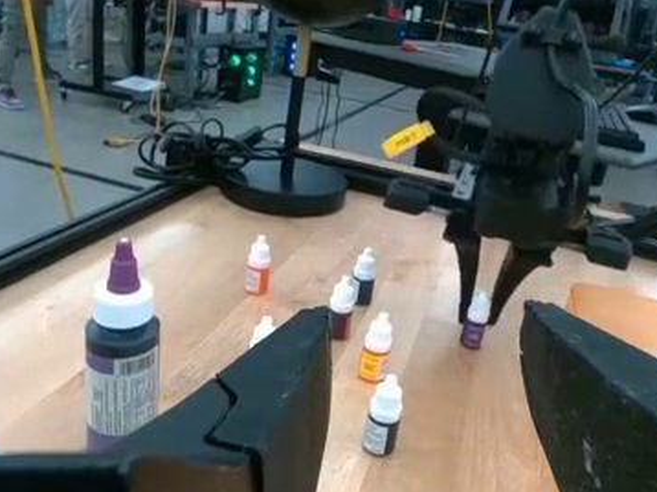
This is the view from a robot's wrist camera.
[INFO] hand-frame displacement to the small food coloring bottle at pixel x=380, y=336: left by 0 cm, then down by 16 cm, then forward by 25 cm
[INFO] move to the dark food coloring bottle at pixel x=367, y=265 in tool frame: left by 1 cm, then down by 15 cm, then forward by 35 cm
